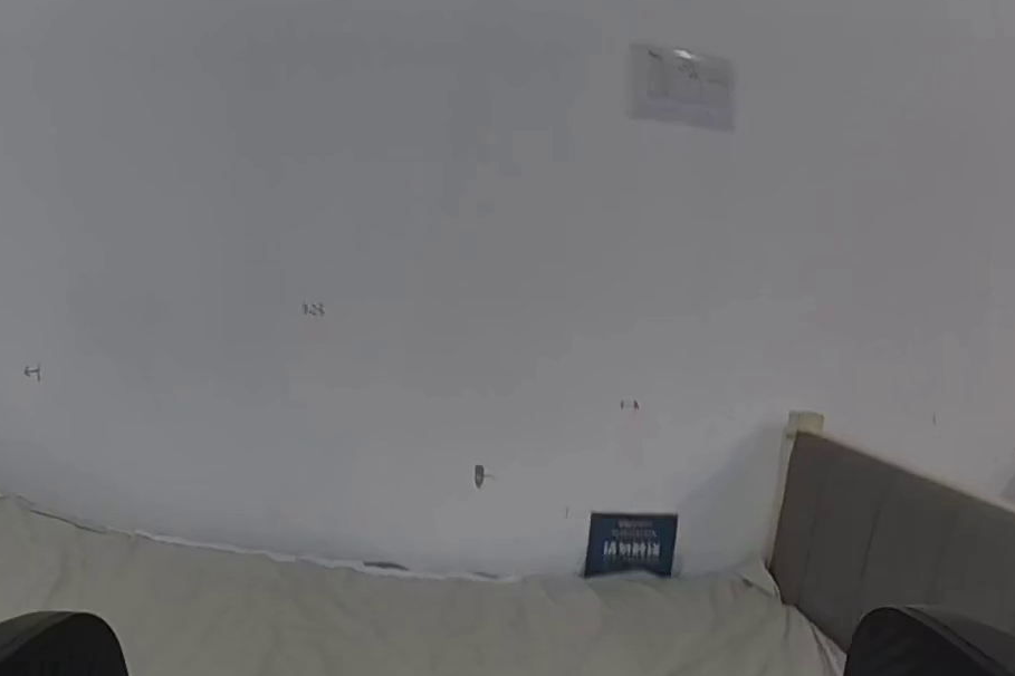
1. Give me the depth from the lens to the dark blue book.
Roughly 117.6 cm.
